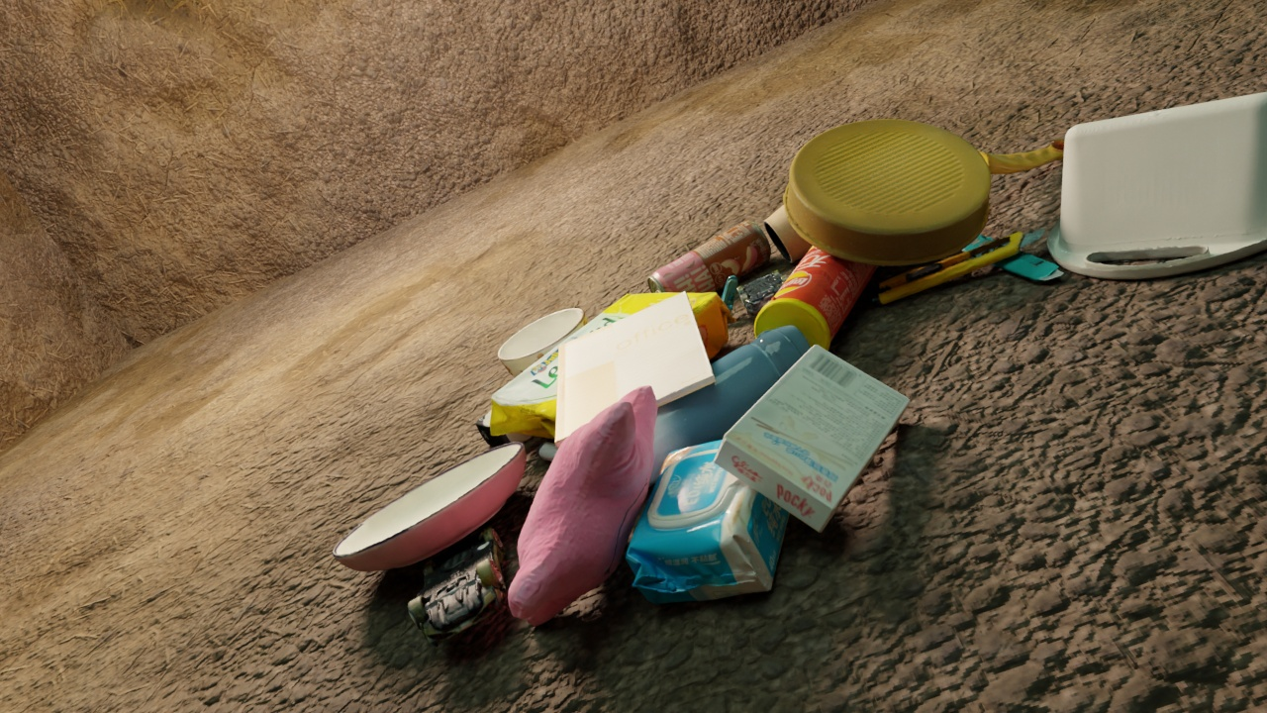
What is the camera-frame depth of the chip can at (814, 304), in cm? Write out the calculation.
Opposite edges: (813, 247), (760, 335)
Real size parallel to the image plane: about 10.1 cm
Size in pixels = sqrt((813 - 760)^2 + (335 - 247)^2) = 103 px
Focal length: about 910 px
Depth = focal length * real size / size in pixels = 910 * 10.1 / 103 = 89.2 cm
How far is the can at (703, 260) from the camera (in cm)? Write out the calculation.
Opposite edges: (650, 291), (761, 227)
Real size parallel to the image plane: about 15.5 cm
Size in pixels = sqrt((761 - 650)^2 + (291 - 227)^2) = 128 px
Depth = focal length * real size / size in pixels = 910 * 15.5 / 128 = 110.2 cm
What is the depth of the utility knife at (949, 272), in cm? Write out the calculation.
Opposite edges: (878, 294), (1042, 233)
Real size parallel to the image plane: about 16.4 cm
Size in pixels = sqrt((1042 - 878)^2 + (294 - 233)^2) = 175 px
Depth = focal length * real size / size in pixels = 910 * 16.4 / 175 = 85.3 cm
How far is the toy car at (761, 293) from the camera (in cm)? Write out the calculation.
Opposite edges: (783, 274), (747, 314)
Real size parallel to the image plane: about 5.8 cm
Size in pixels = sqrt((783 - 747)^2 + (314 - 274)^2) = 54 px
Depth = focal length * real size / size in pixels = 910 * 5.8 / 54 = 97.7 cm
